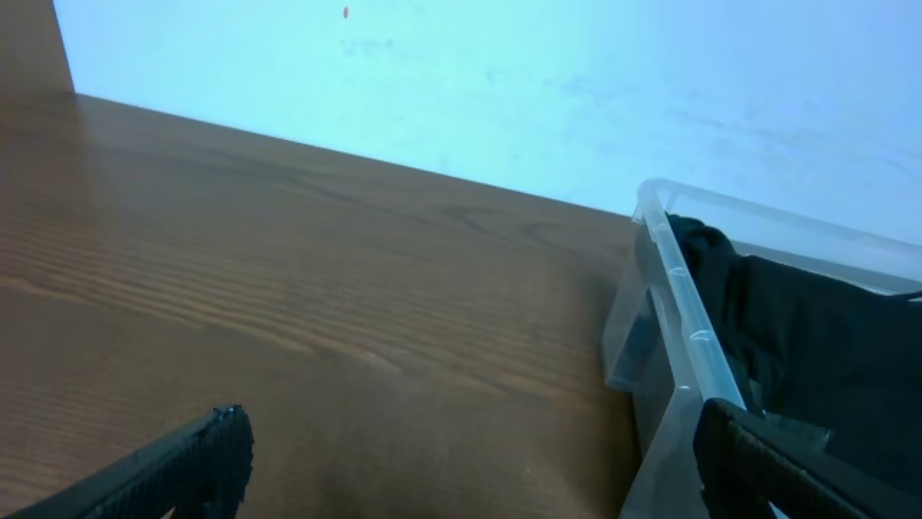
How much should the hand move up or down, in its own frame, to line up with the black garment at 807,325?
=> 53 millimeters down
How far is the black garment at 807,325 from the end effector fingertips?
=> 208 millimeters
